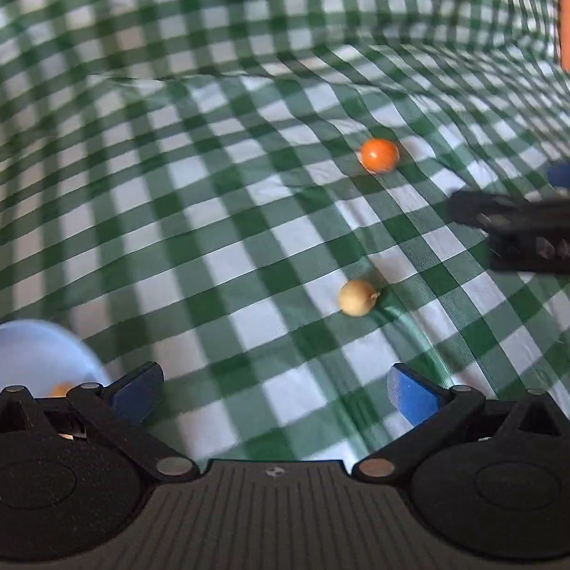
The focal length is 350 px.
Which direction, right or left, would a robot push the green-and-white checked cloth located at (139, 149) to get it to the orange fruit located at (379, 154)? Right.
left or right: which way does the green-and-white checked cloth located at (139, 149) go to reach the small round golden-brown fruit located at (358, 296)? Right.
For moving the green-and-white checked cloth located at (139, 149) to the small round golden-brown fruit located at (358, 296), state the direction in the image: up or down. Down.
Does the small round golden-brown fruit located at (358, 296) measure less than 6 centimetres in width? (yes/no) Yes.
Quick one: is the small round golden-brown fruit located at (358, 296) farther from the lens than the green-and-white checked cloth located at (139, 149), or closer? Closer.
